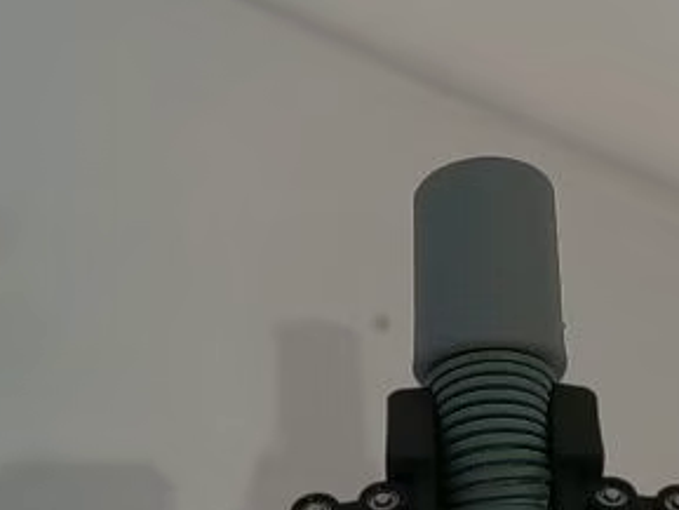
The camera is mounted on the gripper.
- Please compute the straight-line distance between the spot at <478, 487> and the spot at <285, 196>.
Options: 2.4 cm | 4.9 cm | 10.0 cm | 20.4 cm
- 20.4 cm
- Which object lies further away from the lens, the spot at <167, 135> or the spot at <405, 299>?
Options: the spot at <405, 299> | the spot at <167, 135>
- the spot at <167, 135>
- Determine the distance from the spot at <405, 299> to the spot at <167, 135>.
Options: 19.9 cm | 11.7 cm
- 11.7 cm
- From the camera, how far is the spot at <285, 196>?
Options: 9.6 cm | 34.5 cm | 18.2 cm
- 34.5 cm
